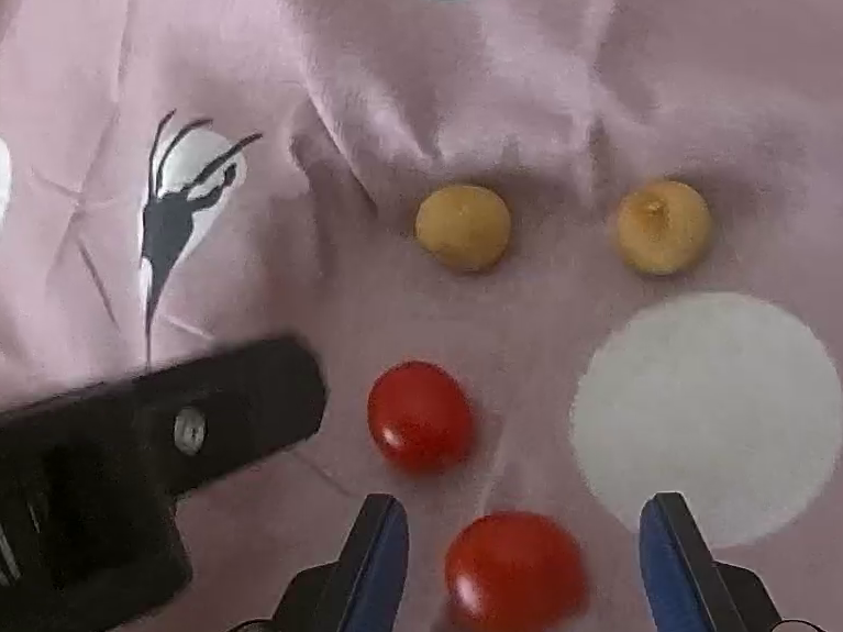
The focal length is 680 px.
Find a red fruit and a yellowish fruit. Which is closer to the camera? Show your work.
Red fruit: at (516, 573), depth ≈ 13.3 cm
Yellowish fruit: at (461, 225), depth ≈ 19.0 cm
Comparison: 13.3 < 19.0
Answer: red fruit
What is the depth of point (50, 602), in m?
0.068
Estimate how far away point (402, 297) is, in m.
0.204
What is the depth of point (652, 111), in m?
0.177
